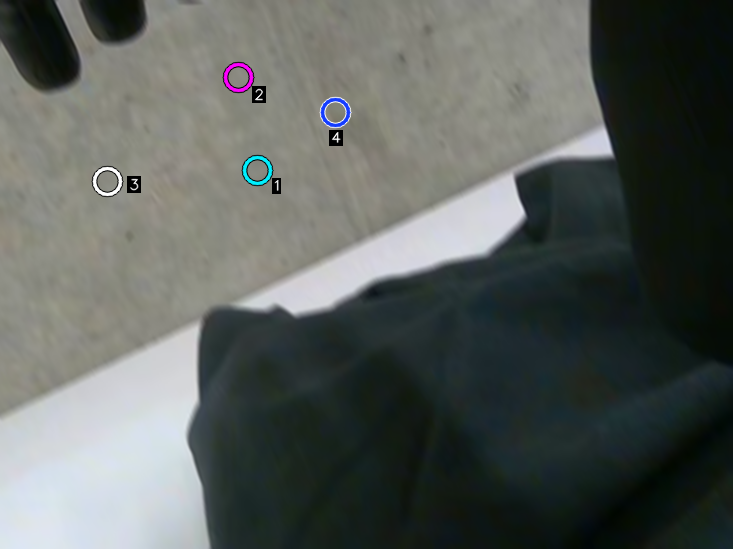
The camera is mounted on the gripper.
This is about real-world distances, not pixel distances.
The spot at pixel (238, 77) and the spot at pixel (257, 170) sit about 0.088 metres from each other.
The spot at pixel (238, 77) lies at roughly 0.624 metres from the camera.
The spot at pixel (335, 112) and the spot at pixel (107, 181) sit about 0.222 metres from each other.
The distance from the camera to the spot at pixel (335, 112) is 0.663 metres.
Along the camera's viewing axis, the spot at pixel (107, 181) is 0.599 metres out.
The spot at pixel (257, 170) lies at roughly 0.646 metres from the camera.
